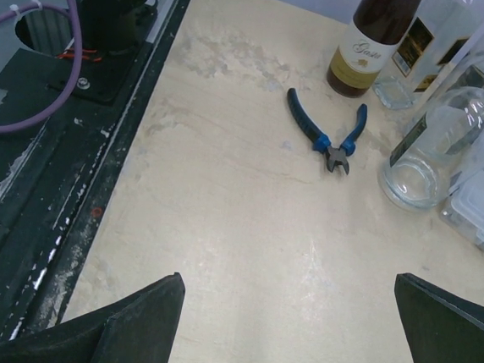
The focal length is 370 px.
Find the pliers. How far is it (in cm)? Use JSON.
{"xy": [334, 155], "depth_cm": 48.1}
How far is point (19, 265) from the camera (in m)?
0.313
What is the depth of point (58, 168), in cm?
36.9
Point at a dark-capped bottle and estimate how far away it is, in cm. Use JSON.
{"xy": [384, 13], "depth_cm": 47.1}
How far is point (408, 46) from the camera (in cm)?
52.9
